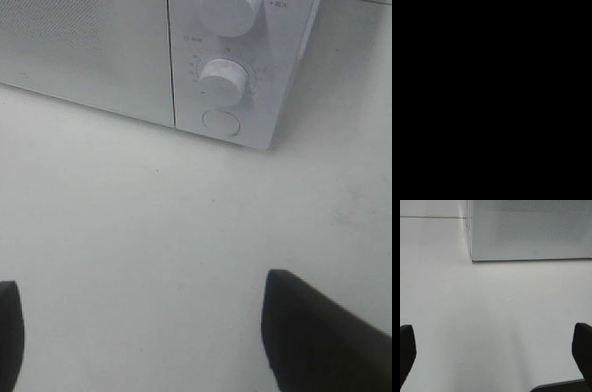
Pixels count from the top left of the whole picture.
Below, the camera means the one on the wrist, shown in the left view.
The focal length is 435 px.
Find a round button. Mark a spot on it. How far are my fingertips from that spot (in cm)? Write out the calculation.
Where the fingertips would meet: at (134, 307), depth ≈ 12.0 cm
Round button: at (221, 122), depth ≈ 40.3 cm
Ahead = object depth - fingertip depth = 40.3 - 12.0 = 28.3 cm
Right of the fingertips ≈ 8.1 cm
Down from the fingertips ≈ -9.7 cm
Total distance = √(ahead² + right² + down²) = √(28.3² + 8.1² + (-9.7)²) = 31.0 cm
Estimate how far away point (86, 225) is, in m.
0.413
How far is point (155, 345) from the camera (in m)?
0.358
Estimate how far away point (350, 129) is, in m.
0.439
